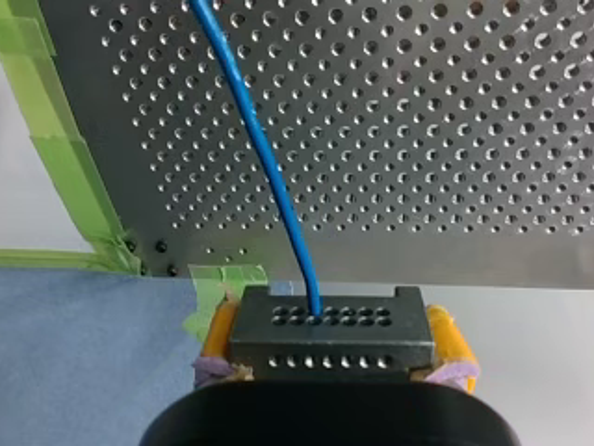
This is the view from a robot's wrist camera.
Q1. The connector at (x=329, y=329) is how far from the camera in inches?
A1. 4.5 inches

Q2. The surface at (x=268, y=71) is how far from the camera in inches?
A2. 14.5 inches

Q3. The blue mat at (x=41, y=354) is how far from the camera in inches?
A3. 26.0 inches

Q4. The green tape at (x=69, y=168) is how far from the camera in inches?
A4. 17.9 inches

Q5. The surface at (x=23, y=118) is how far from the camera in inches?
A5. 16.9 inches

Q6. The surface at (x=193, y=41) is how far from the camera in inches?
A6. 14.3 inches

Q7. How far off is the surface at (x=524, y=134) from whoever took this picture in inches?
A7. 14.5 inches

